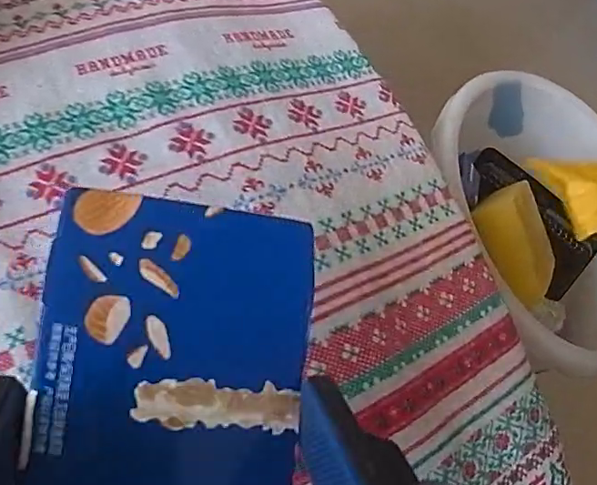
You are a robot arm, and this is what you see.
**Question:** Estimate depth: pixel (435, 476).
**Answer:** That's 18.9 centimeters.

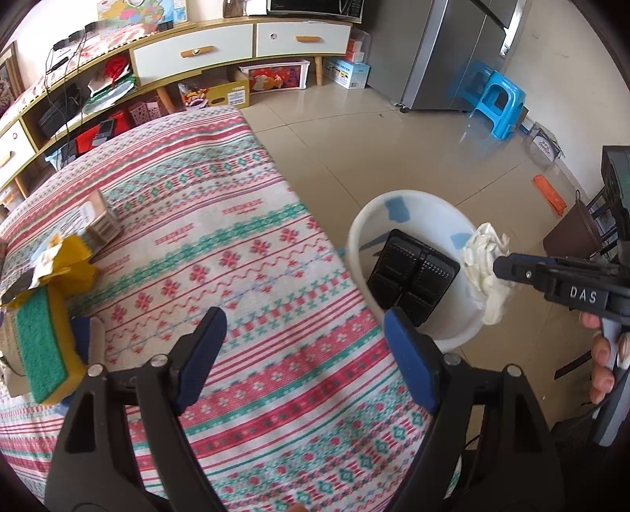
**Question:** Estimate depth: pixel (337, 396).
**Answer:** That's 15.0 centimeters.

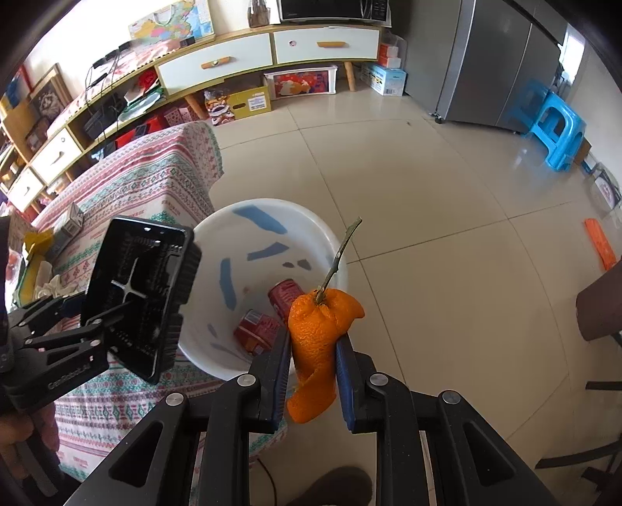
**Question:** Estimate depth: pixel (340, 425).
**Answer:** That's 42.0 centimeters.

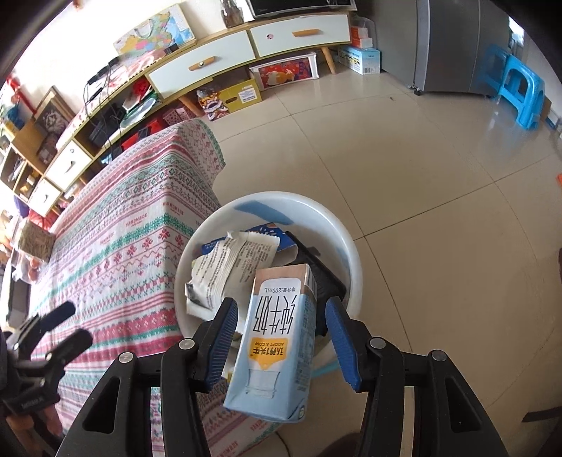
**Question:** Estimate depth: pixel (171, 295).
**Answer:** That's 20.3 centimeters.

